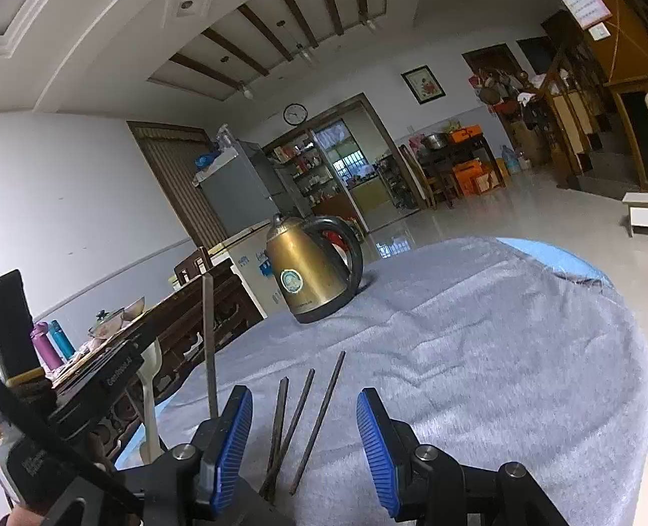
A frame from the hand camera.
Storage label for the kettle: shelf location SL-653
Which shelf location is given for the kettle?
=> The kettle's shelf location is SL-653.
Can you tell if pixel (82, 324) is closer to the camera than pixel (90, 202)? Answer in JSON.
=> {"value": true}
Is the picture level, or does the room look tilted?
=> The room looks clearly tilted in the picture.
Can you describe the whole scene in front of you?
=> I'm looking at a surface covered with a grey cloth, with a gold and black kettle and several thin dark sticks on it. My blue-padded gripper fingers are at the bottom of the view. Behind is a large room with white walls, a wall clock, a framed picture, a doorway to another room and a wooden staircase on the right.
If you measured straight from the grey cloth at (497, 361) to pixel (483, 80) with a ruler, what would you get in metres? Answer in JSON.
=> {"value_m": 5.27}
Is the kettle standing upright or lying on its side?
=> Standing upright on its base
